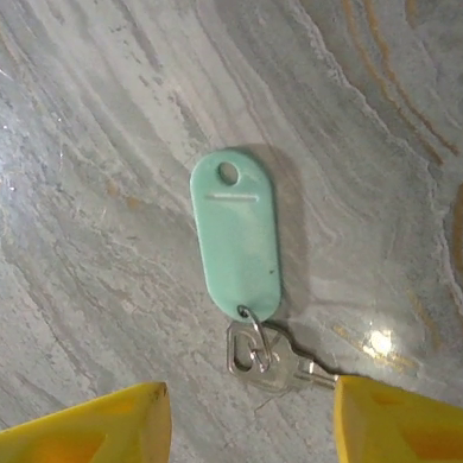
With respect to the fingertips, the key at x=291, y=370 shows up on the right side of the frame.
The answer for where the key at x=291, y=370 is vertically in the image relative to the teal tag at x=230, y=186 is down.
